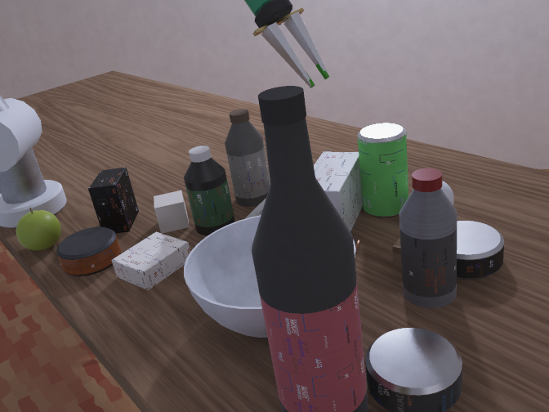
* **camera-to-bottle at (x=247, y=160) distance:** 34 inches
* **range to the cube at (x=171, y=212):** 33 inches
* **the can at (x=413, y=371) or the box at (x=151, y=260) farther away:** the box
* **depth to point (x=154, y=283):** 29 inches
